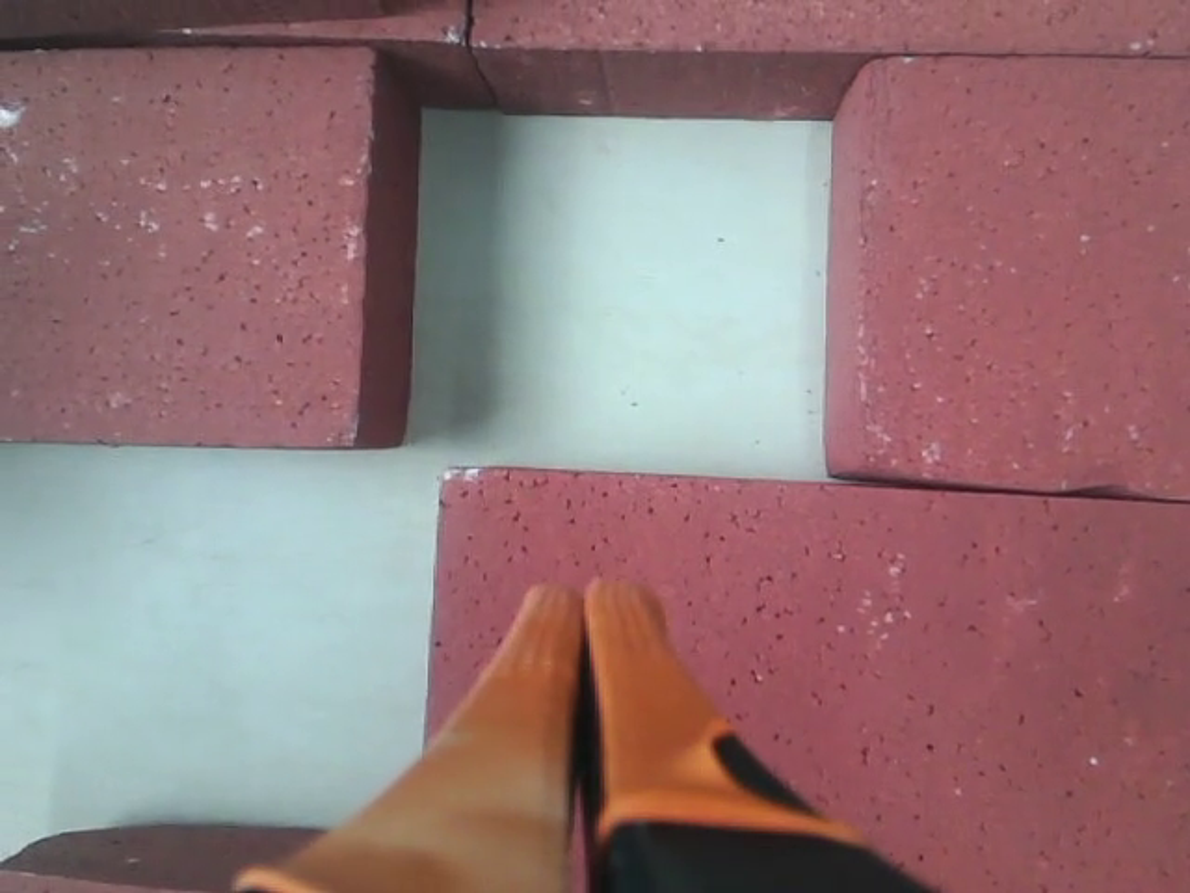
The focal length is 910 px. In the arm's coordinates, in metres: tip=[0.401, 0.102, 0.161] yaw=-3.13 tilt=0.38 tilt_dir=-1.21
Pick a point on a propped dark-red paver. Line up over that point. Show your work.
Propped dark-red paver: pixel (956, 665)
Where the gripper would land: (647, 526)
Offset right in the image ~ 0.082 m
Offset up in the image ~ -0.033 m
Image right, in the arm's axes = (cos(yaw), sin(yaw)) = (cos(-3.13), sin(-3.13)) = (-1.000, -0.012)
Image up, in the arm's axes = (-sin(yaw), cos(yaw)) = (0.012, -1.000)
Move = offset right * image right + offset up * image up = 0.082 * (-1.000, -0.012) + (-0.033) * (0.012, -1.000) = (-0.082, 0.032) m
Goal = tip + move = (0.401, 0.102) + (-0.082, 0.032) = (0.319, 0.134) m
Length of the move = sqrt((-0.082)**2 + 0.032**2) = 0.088 m
Already lined up (within 0.02 m)? 0.088 >= 0.02, so no
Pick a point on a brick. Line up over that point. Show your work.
Brick: pixel (199, 196)
Where the gripper would land: (647, 526)
Offset right in the image ~ -0.134 m
Offset up in the image ~ 0.093 m
Image right, in the arm's axes = (cos(yaw), sin(yaw)) = (cos(-3.13), sin(-3.13)) = (-1.000, -0.012)
Image up, in the arm's axes = (-sin(yaw), cos(yaw)) = (0.012, -1.000)
Move = offset right * image right + offset up * image up = -0.134 * (-1.000, -0.012) + 0.093 * (0.012, -1.000) = (0.135, -0.091) m
Goal = tip + move = (0.401, 0.102) + (0.135, -0.091) = (0.536, 0.011) m
Length of the move = sqrt(0.135**2 + (-0.091)**2) = 0.163 m
Already lined up (within 0.02 m)? 0.163 >= 0.02, so no
